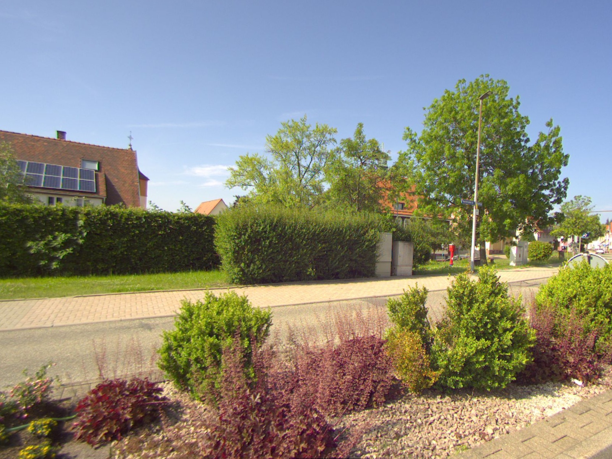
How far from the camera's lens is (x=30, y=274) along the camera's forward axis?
39.2 feet

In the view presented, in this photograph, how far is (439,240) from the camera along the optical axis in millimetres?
65467

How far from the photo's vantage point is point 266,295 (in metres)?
9.04

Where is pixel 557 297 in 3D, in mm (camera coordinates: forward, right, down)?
(4195, 2944, 765)

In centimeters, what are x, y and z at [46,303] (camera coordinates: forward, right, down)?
(782, -510, 141)

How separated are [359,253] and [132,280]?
683 centimetres

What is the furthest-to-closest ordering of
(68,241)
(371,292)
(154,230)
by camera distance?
1. (154,230)
2. (68,241)
3. (371,292)

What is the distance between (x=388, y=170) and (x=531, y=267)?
1099 centimetres

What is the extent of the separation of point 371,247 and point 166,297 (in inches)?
263

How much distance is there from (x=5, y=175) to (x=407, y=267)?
50.3 ft

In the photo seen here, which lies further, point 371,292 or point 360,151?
point 360,151

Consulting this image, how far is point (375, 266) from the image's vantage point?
42.0 feet

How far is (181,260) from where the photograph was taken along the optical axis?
14160mm

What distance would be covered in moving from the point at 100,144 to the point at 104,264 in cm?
2361

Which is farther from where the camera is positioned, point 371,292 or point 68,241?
point 68,241

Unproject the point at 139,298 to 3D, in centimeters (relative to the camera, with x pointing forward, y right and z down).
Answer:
(847, -360, 145)

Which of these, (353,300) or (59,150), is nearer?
(353,300)

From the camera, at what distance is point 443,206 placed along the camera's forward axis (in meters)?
21.9

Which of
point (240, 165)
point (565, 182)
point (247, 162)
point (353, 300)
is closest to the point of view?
point (353, 300)

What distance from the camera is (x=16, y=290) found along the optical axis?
890cm

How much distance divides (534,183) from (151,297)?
22.0 meters

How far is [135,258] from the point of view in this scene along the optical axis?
13.2 metres

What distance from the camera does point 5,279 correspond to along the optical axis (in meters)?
10.8
